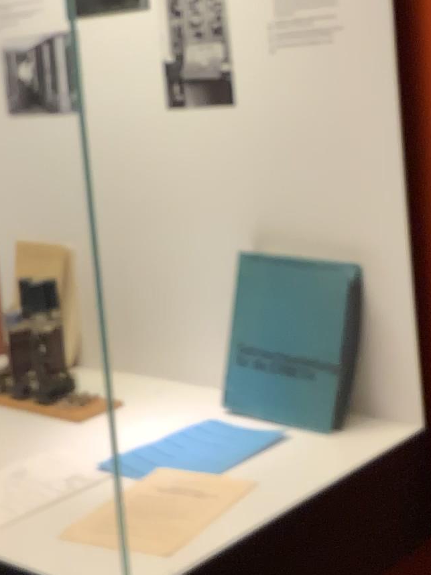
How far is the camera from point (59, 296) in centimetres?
195

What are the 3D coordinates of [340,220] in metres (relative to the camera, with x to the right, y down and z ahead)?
(0.18, -0.09, 1.54)

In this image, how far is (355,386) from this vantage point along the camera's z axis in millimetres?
1573

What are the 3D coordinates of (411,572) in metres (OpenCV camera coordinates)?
(0.28, 0.41, 1.63)

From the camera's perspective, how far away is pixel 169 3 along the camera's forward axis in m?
1.68

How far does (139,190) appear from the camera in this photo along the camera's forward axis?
1.80m

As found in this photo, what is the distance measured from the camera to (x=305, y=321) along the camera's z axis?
1553 millimetres

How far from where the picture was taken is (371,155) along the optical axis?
1485mm

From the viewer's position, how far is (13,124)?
1.99m

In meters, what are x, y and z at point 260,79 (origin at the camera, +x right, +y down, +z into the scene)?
(0.07, -0.31, 1.59)

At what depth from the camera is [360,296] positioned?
60.7 inches

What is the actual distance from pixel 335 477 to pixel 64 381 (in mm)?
575

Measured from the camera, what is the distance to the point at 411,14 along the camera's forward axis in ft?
4.65
